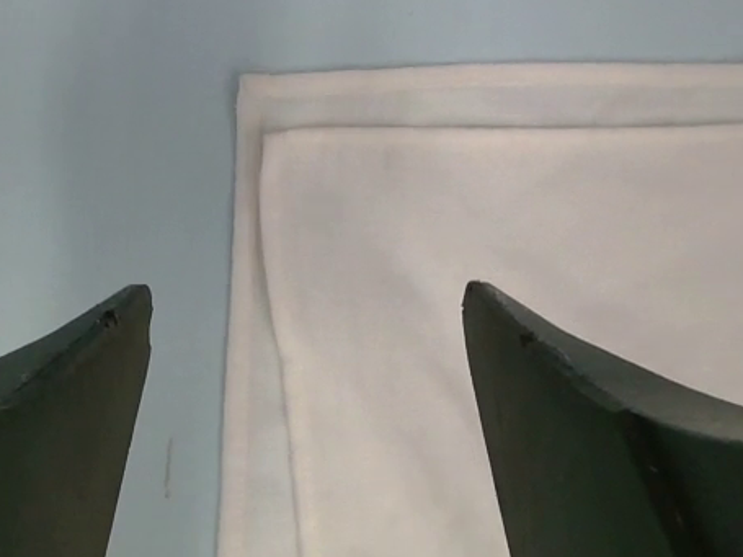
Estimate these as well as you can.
The along-axis distance from the fingertips to the cloth seen at 647,203 works out to 0.11 metres.
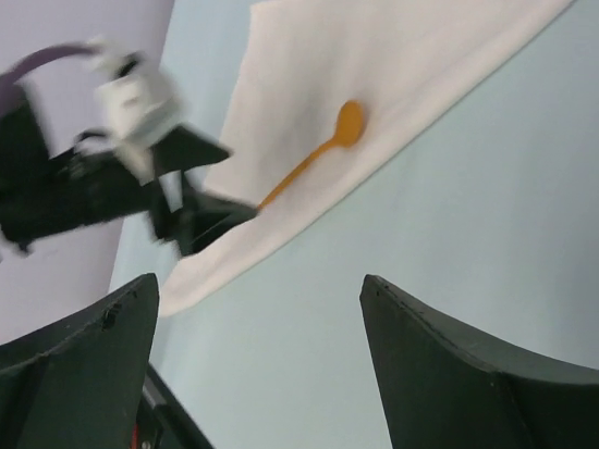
The along-axis distance from the fingertips to the cloth seen at 402,40 works out to 0.27 metres.
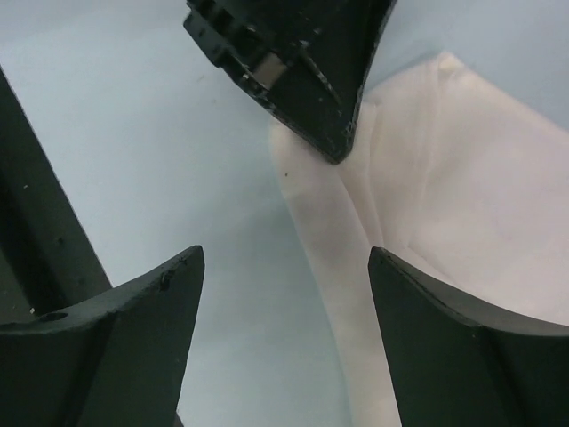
The along-axis distance from the fingertips to the cloth seen at 451,181 works out to 0.06 metres.
